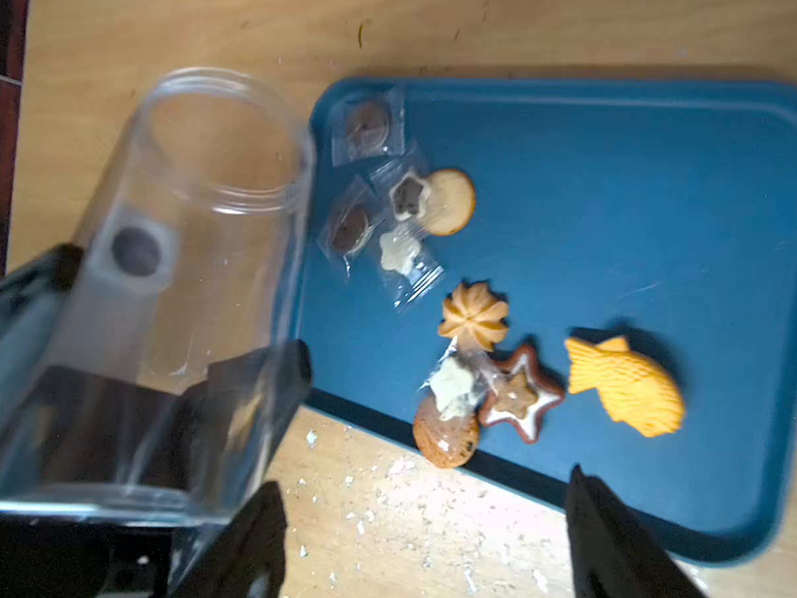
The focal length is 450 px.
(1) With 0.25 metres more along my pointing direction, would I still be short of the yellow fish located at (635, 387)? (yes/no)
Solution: No
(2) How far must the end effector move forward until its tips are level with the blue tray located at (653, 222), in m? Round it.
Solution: 0.16 metres
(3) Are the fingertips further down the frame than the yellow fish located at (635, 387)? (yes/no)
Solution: Yes
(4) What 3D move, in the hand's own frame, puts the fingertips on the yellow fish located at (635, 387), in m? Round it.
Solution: Right: 0.11 metres; down: 0.07 metres; forward: 0.11 metres
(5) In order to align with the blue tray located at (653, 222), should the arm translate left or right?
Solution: Right
